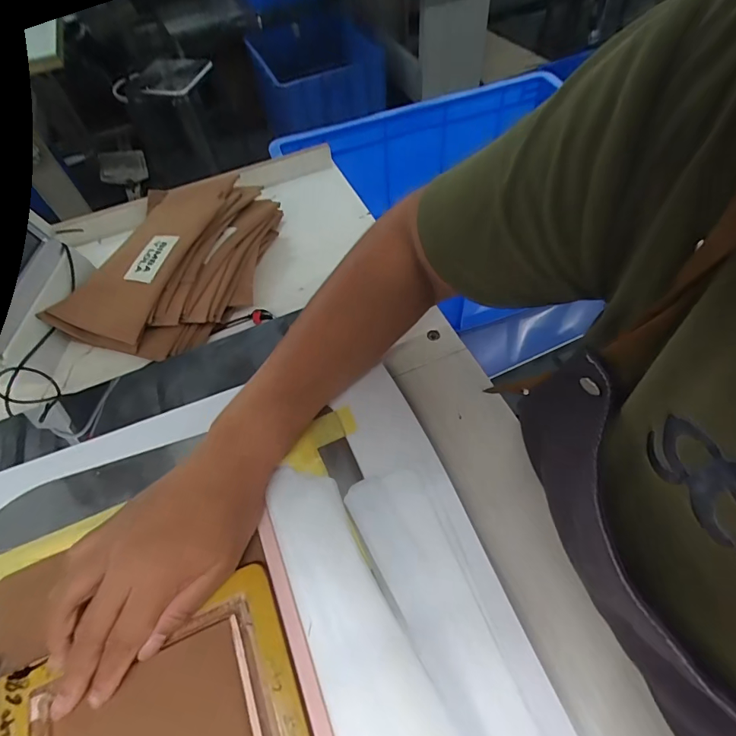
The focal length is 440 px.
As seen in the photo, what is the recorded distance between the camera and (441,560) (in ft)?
0.951

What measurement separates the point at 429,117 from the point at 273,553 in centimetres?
75.4

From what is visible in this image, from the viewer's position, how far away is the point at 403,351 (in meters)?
0.410

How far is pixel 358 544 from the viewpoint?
0.296 metres

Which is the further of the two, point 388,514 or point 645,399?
point 388,514

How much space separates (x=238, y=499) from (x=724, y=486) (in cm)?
26.1

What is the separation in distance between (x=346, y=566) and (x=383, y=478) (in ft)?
0.216

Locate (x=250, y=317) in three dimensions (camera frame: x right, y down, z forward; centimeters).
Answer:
(-11.9, -5.1, 44.2)

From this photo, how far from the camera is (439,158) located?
87.8 cm

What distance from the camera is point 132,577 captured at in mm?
255

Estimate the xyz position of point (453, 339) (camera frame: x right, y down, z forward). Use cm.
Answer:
(8.1, -2.7, 41.2)

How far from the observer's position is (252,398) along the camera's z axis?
1.017 ft

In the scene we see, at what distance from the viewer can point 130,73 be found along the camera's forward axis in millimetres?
2004

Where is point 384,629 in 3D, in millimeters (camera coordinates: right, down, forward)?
(10, 162, 271)

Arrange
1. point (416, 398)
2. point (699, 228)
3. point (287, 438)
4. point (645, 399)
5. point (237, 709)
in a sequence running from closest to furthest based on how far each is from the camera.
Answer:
1. point (699, 228)
2. point (645, 399)
3. point (237, 709)
4. point (287, 438)
5. point (416, 398)

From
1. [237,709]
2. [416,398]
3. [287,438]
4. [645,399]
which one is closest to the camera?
[645,399]

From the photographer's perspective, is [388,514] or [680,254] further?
[388,514]

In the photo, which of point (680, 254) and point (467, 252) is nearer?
point (680, 254)

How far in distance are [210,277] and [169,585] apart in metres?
0.280

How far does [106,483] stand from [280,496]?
141 millimetres

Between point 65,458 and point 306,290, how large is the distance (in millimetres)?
263

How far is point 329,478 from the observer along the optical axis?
32.4 cm

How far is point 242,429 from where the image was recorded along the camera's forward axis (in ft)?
0.995
